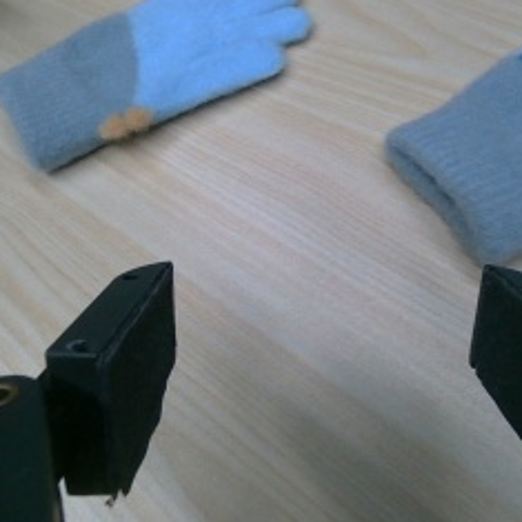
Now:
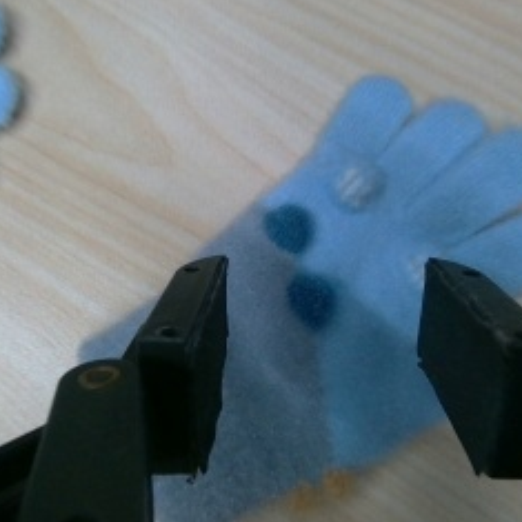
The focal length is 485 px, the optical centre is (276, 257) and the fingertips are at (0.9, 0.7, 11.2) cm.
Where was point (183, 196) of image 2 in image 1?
[438, 71]
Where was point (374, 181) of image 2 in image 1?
out of view
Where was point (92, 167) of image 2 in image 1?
[365, 61]
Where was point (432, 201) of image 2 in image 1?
out of view
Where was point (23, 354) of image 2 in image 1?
[321, 165]
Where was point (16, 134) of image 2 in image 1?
[306, 47]
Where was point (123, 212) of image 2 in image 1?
[393, 82]
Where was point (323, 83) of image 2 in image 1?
out of view
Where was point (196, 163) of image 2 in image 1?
[445, 55]
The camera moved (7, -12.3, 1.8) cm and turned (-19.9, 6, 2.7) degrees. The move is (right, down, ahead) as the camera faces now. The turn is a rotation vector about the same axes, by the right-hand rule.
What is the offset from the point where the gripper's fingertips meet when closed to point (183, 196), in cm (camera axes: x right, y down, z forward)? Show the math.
Match in image 1: (438, 71)
Lens distortion: small
Without the rotation = (438, 71) rotated by (19.9, -6, -2.7) degrees = (398, -160)
Disparity in y = -160 - 196 = -356 px
Pixels from centre = -160 - 257 = -417 px
Depth = (focal length * move down - pixels from centre * move ahead) / disparity = (485 * (-12.3) - (-417) * 1.8) / (-356) = (-5965.5 - (-750.6)) / (-356) = -5214.9 / (-356) = 14.6 cm
Right of the camera = (x - centre x) * depth / focal length = (183 - 276) * 14.6 / 485 = -2.8 cm
Down from the camera = (y - centre y) * depth / focal length = (196 - 257) * 14.6 / 485 = -1.8 cm
From the fingertips = (right, down, depth) - fingertips = (-2.8, -1.8, 14.6) - (0.9, 0.7, 11.2) = (-3.7, -2.5, 3.4) cm
Is that point where the fingertips would close? no
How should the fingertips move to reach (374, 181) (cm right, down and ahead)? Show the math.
Match in image 1: out of view, so can't triangulate
Depth ≈ 13.9 cm
Right of the camera = (x - centre x) * depth / focal length = (374 - 276) * 13.9 / 485 = 2.8 cm
Down from the camera = (y - centre y) * depth / focal length = (181 - 257) * 13.9 / 485 = -2.2 cm
From the fingertips = (right, down, depth) - fingertips = (2.8, -2.2, 13.9) - (0.9, 0.7, 11.2) = (1.9, -2.9, 2.7) cm
Is that point where the fingertips would close? no
